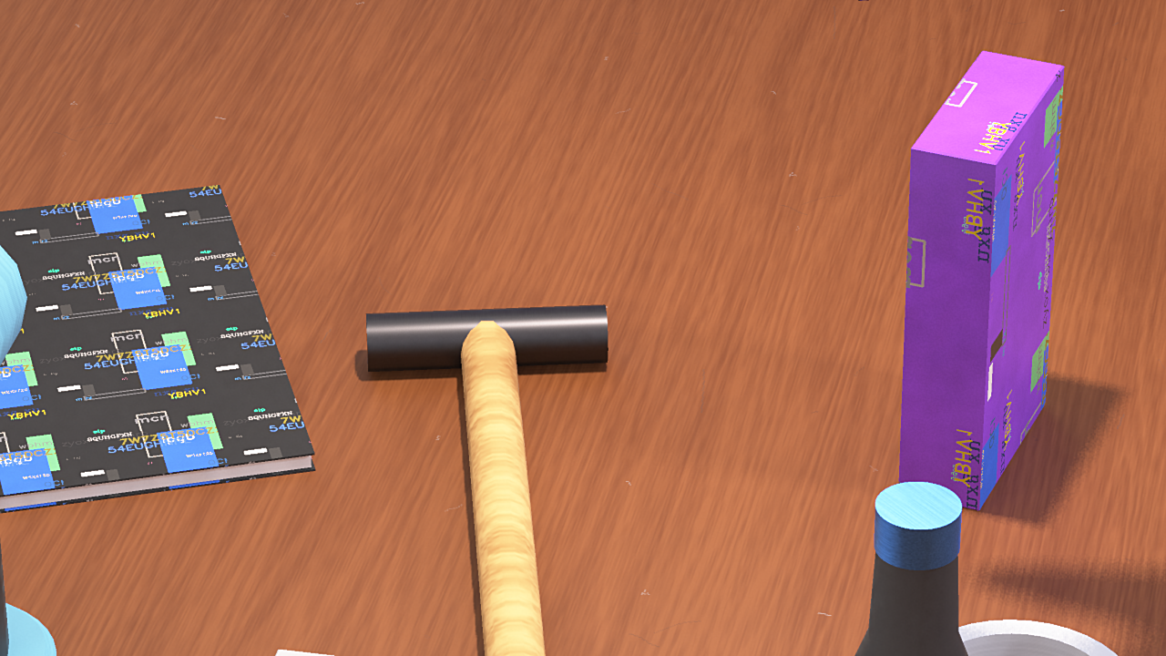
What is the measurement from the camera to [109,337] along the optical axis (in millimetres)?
2106

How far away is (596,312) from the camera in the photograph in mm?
2090

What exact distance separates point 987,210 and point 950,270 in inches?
1.42

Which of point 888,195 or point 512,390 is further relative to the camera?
point 888,195

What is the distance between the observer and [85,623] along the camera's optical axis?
192.6cm

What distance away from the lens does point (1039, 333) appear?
6.670 feet

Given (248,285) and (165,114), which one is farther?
(165,114)

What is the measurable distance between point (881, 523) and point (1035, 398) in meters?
0.484

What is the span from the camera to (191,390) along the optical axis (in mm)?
2066

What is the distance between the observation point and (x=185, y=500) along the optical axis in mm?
2006

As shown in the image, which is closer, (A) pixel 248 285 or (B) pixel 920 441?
(B) pixel 920 441

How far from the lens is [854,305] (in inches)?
84.45

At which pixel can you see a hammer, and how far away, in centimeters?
(496, 433), 200.4 centimeters

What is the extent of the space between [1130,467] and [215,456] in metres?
0.406

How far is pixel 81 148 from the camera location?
227.9cm

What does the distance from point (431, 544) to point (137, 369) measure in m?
0.189

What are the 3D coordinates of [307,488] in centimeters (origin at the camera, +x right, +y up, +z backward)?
(-12.2, -7.1, -201.4)

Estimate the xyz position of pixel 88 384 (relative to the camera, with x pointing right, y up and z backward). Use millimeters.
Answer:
(-224, -26, -2070)
